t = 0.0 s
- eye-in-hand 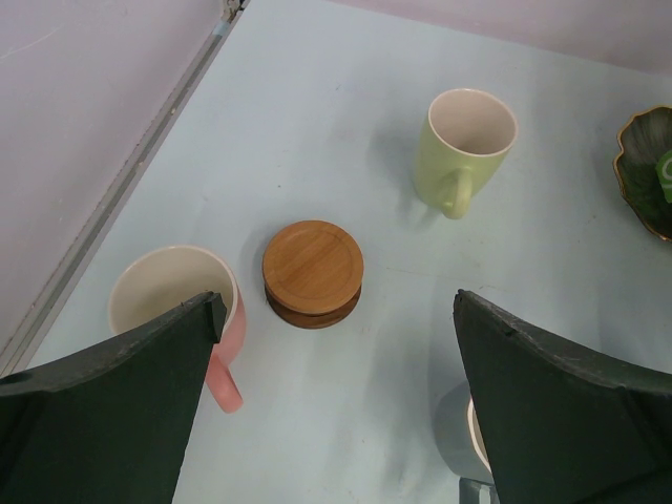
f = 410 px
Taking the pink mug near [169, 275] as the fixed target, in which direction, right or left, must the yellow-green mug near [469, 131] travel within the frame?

left

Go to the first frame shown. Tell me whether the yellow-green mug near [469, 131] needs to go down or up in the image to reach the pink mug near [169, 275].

down

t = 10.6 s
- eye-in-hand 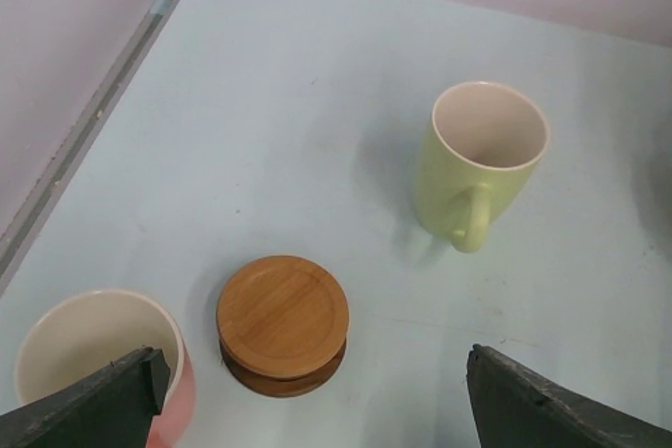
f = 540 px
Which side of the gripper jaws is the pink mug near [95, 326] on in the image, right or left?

left

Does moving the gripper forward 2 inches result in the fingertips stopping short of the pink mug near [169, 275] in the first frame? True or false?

true

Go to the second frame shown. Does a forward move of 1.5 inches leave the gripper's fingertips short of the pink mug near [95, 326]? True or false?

true

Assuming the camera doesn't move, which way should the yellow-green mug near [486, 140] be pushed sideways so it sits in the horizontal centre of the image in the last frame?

left

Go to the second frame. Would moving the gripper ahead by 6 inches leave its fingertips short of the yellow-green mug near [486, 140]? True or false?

true

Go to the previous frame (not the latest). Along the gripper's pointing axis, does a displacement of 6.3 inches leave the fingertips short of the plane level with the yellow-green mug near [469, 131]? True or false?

true

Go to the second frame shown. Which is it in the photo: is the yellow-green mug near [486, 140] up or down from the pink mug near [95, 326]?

up

